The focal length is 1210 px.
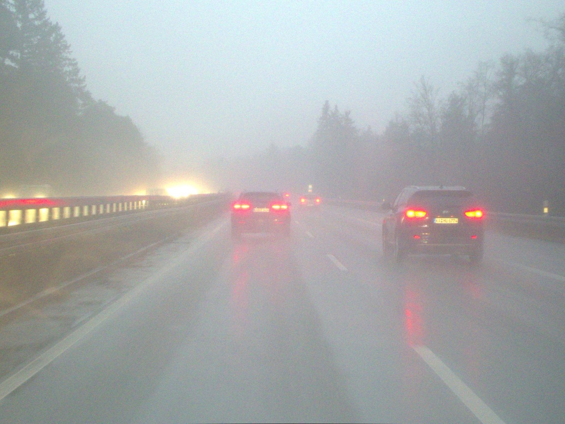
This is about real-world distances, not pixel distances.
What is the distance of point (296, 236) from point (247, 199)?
1882 mm

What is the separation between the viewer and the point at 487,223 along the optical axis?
2440 centimetres

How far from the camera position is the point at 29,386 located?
961 cm

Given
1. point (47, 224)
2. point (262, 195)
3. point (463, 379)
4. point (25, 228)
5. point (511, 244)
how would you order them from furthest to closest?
1. point (262, 195)
2. point (511, 244)
3. point (47, 224)
4. point (25, 228)
5. point (463, 379)

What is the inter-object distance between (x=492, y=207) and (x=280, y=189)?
1297cm

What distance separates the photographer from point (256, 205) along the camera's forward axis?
120ft

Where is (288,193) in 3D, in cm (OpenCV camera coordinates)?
(19, -57, 3666)

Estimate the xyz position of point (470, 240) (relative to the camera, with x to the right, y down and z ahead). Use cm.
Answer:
(380, 57, 2436)

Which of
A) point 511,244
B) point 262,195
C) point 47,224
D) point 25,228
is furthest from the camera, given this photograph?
point 262,195

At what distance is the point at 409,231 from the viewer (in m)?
24.4

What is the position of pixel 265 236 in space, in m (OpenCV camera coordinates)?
(-0.53, 0.75, 36.44)

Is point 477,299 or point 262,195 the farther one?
point 262,195

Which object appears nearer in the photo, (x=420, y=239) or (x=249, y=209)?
(x=420, y=239)

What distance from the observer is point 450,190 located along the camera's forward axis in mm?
24394

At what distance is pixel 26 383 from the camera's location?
9554 mm

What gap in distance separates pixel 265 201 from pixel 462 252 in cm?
1285

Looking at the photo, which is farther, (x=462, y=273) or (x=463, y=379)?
(x=462, y=273)

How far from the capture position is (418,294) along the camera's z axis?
24.4 m

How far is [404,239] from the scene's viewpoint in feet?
80.3

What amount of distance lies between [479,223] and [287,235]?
12.7m

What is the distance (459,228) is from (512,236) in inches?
42.8

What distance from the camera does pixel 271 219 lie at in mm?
36560

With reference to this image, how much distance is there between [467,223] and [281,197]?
12.7 m
